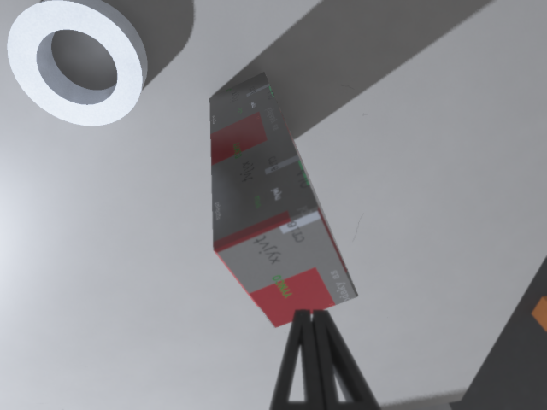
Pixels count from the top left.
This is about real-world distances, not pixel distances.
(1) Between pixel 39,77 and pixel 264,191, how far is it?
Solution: Approximately 12 cm.
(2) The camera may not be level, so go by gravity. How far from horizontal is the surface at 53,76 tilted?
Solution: Approximately 90°.
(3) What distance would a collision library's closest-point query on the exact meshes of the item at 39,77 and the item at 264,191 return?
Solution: Approximately 3 cm.
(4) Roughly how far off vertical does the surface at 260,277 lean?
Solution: Approximately 90°.
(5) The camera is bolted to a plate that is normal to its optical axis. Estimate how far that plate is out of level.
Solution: Approximately 38°.
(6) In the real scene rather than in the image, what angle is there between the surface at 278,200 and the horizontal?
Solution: Approximately 90°.
